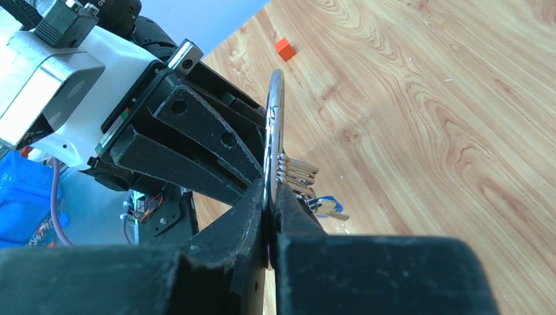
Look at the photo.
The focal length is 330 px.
From where the camera stands, is the spot at [46, 101] or the spot at [220, 245] closer?
spot at [220, 245]
Looking at this photo, what's the depth of the spot at [529, 197]? Use metres.
0.295
Is the spot at [110, 161] in front of the spot at [519, 162], as seen from the camera?
Yes
how about the spot at [231, 12], is it farther than 1 meter from the camera
No
I want to know how far the spot at [518, 1] is from the camera. Use metres.
0.378
